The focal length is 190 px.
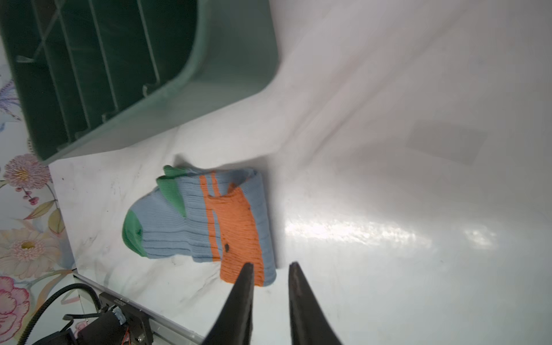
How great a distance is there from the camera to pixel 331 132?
0.137 metres

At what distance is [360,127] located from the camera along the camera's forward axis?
0.128m

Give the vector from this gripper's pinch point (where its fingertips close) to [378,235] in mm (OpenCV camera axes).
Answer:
(77, -4, 39)

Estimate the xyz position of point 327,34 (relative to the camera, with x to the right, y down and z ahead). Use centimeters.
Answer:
(3.8, -8.0, 12.8)

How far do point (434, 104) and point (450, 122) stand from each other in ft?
0.040

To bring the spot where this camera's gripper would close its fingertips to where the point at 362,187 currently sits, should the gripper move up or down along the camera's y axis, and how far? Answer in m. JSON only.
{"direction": "up", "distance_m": 0.035}

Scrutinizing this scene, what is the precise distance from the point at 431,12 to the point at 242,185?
14.8 cm

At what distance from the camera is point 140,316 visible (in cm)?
34.4

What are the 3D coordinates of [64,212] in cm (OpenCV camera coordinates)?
(-52.6, 11.8, 49.5)

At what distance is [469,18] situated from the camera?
0.096 metres

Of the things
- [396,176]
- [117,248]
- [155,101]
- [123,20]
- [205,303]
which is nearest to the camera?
[155,101]

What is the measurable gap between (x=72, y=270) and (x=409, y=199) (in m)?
0.835

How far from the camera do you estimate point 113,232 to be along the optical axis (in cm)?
36.0

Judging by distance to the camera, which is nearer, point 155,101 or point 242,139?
point 155,101

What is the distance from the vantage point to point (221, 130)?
18.6 centimetres

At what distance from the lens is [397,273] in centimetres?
13.2

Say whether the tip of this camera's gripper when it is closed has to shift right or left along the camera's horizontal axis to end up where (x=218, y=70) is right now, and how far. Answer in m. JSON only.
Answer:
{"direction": "left", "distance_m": 0.024}

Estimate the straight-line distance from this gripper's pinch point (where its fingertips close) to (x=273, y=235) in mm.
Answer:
85

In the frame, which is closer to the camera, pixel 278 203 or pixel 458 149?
pixel 458 149

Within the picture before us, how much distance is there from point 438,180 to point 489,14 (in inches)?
3.11

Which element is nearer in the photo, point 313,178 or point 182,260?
point 313,178

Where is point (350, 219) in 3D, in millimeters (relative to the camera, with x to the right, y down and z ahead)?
(60, 38, 141)

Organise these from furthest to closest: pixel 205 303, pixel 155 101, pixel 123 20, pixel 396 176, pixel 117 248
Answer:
1. pixel 117 248
2. pixel 205 303
3. pixel 123 20
4. pixel 396 176
5. pixel 155 101

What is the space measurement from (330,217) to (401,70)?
10.1 centimetres

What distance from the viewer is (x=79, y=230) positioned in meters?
0.458

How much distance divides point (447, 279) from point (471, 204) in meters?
0.047

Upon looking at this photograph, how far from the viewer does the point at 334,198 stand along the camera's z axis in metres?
0.145
